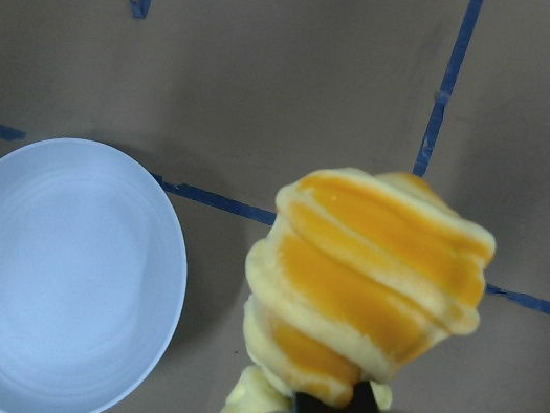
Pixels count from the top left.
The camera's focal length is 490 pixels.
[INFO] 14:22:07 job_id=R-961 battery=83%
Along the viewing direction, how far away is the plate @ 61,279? 0.381 meters.
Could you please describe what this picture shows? A puffy, ridged yellow and orange object that looks like a bread roll is close to the camera, beside a round pale blue dish on a grey-brown surface marked with strips of blue tape.
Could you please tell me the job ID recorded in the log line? R-961
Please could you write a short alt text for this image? A bread-like yellow and orange object near a pale blue dish on a surface with blue tape lines.
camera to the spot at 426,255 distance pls 0.159 meters.
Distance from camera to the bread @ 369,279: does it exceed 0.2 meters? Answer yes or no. No.
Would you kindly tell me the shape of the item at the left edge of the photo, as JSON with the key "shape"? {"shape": "round"}
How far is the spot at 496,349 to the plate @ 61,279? 0.345 meters.
